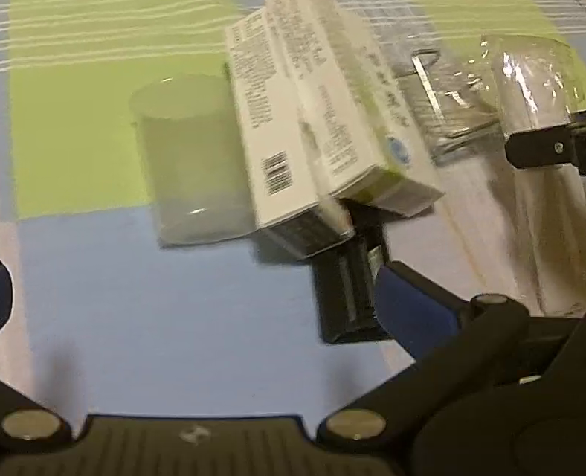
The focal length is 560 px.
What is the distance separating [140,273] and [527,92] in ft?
0.705

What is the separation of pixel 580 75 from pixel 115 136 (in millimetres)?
368

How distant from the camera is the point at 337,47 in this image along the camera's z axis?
0.829 ft

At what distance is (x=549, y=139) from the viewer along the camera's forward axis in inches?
9.36

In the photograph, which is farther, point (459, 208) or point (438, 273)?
point (459, 208)

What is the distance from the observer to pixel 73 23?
0.289m

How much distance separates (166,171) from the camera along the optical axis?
0.795 ft

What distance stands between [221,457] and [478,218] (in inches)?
10.49

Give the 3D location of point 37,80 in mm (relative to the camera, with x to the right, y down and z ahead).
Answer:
(-135, -81, 264)

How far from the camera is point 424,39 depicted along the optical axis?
367 mm

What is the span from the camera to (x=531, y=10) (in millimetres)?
432

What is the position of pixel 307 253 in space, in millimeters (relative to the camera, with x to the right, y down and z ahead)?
(7, 7, 247)

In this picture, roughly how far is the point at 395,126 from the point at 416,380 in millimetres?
201

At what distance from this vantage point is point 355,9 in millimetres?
362

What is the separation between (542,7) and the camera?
44.1 cm

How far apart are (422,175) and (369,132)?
4.2 centimetres

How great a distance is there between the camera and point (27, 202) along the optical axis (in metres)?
0.232

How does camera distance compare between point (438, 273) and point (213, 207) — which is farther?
point (438, 273)

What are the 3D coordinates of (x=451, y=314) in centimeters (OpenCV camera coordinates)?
(3.2, 1.6, 10.8)

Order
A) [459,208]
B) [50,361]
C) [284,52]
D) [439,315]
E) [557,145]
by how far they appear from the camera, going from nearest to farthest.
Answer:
1. [439,315]
2. [50,361]
3. [557,145]
4. [284,52]
5. [459,208]

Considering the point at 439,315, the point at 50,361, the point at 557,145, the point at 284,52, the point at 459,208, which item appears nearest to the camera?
the point at 439,315

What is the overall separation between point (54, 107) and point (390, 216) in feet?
0.597

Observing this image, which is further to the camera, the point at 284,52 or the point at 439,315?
the point at 284,52
